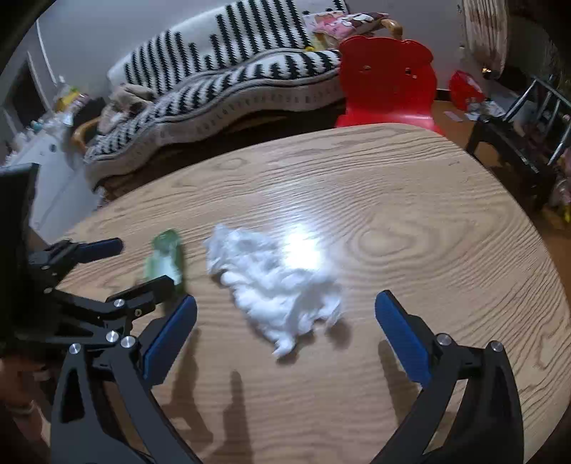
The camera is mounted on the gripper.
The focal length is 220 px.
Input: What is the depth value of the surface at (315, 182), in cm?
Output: Depth: 22.4 centimetres.
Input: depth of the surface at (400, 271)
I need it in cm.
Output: I'd estimate 14.7 centimetres.
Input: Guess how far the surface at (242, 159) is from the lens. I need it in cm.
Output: Around 28.5 centimetres.
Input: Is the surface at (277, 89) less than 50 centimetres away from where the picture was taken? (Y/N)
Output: N
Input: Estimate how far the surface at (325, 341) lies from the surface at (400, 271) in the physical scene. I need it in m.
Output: Best guess: 0.075 metres.
